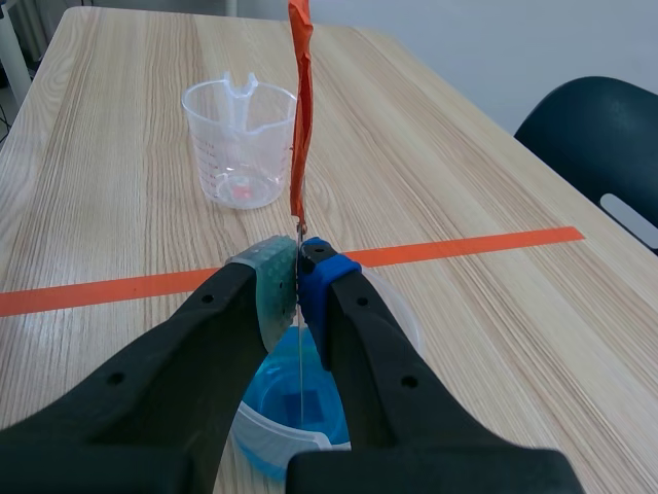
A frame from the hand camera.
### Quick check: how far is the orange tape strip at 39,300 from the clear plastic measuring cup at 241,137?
About 0.173 m

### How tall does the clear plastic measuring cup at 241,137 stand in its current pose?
About 0.085 m

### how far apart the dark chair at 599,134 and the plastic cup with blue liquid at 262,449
About 0.637 m

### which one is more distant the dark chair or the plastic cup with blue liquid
The dark chair

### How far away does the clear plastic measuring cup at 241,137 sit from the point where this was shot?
About 0.296 m

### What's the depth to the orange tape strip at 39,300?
About 0.259 m

